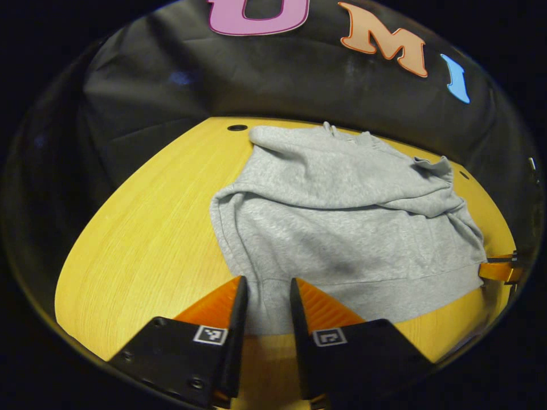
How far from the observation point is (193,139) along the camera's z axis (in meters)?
0.377

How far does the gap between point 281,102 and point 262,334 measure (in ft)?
1.881

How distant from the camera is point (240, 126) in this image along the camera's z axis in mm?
438

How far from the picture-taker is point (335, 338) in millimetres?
55

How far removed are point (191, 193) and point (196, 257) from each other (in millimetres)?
111

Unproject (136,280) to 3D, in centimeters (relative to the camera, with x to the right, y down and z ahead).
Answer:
(-14.1, 8.8, 13.2)

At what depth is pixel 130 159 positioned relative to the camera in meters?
0.482

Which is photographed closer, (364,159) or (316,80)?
(364,159)

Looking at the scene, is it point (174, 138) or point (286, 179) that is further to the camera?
point (174, 138)

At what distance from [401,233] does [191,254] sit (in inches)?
9.37

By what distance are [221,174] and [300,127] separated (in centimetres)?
30.4

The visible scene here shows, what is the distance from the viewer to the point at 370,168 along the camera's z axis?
0.827 feet

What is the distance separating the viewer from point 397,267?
5.73 inches

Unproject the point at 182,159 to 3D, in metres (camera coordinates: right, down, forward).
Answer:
(-0.173, -0.100, 0.306)

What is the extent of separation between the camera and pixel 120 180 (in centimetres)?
51.5

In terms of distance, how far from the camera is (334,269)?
0.150 m

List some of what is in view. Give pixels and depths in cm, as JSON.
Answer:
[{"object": "desk", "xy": [146, 245], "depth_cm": 16.6}, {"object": "grey garment", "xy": [346, 228], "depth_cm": 18.6}]

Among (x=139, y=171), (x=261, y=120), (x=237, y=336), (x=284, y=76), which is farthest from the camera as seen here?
(x=261, y=120)
